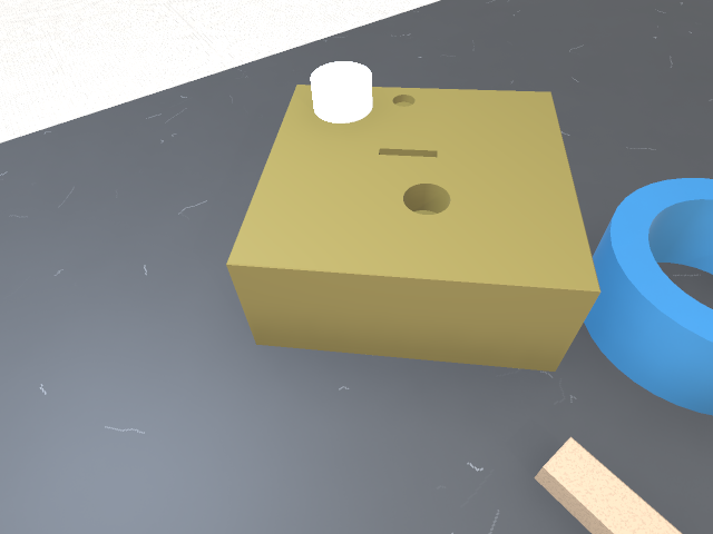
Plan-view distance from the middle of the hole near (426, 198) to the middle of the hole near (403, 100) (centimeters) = 8.5
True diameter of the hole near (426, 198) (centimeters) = 2.2
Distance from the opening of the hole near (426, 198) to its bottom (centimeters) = 1.7
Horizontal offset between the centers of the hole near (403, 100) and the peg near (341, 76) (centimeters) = 3.5
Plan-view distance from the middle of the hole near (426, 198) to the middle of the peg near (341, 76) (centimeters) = 9.0
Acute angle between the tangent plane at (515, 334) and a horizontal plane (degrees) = 90
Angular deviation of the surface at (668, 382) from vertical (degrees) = 0
